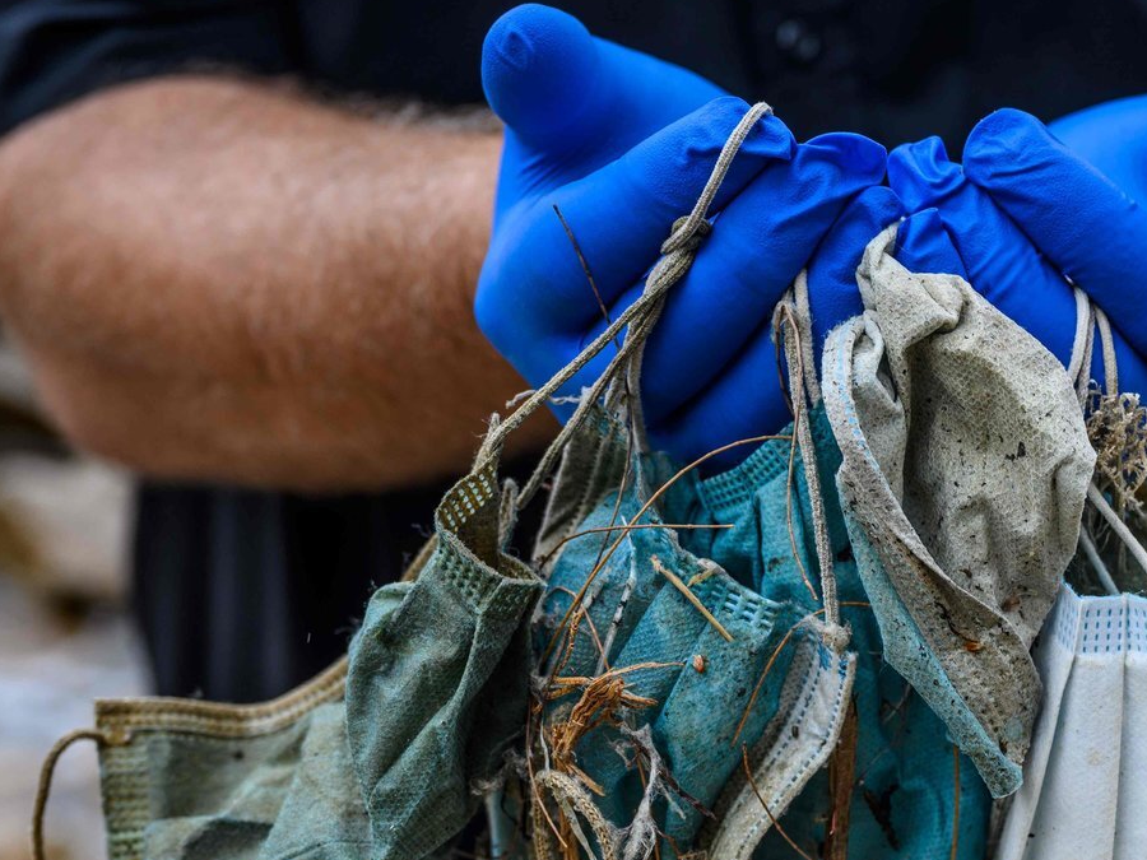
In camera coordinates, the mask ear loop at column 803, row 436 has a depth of 570 millimeters.
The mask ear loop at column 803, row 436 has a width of 4 millimeters.
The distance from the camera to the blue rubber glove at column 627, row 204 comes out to 574 millimeters.
